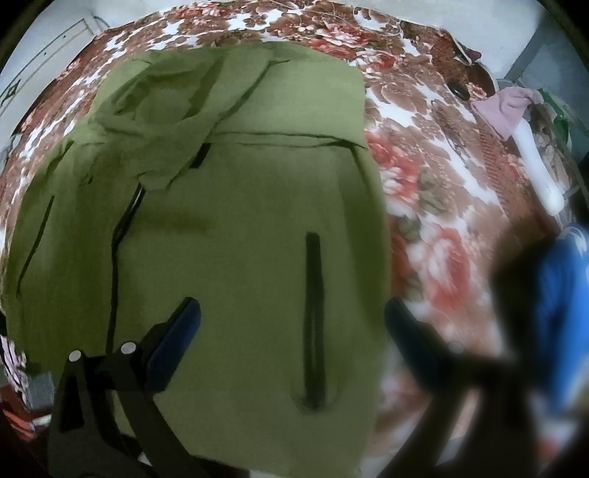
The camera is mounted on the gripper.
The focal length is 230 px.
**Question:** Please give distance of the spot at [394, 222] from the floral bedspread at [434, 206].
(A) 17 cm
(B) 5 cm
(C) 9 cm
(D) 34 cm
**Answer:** C

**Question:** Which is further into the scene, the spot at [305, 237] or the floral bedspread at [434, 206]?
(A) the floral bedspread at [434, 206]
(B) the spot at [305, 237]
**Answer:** A

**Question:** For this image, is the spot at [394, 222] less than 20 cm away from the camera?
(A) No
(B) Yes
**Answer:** A

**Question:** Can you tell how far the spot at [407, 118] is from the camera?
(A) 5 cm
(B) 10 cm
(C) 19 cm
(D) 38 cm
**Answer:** D

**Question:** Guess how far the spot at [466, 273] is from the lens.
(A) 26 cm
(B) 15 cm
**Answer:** A

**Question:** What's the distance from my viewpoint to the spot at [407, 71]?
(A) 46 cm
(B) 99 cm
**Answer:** A

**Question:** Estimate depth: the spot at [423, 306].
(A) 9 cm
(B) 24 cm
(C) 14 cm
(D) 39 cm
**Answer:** B

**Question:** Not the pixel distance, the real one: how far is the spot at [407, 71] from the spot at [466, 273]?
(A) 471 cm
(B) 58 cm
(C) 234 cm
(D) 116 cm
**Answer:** B

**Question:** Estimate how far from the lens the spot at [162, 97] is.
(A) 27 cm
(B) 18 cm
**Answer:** A

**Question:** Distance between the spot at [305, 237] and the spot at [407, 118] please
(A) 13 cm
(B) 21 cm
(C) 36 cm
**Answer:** C

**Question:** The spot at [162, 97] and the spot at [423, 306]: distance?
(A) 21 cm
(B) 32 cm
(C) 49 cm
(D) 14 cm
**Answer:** C

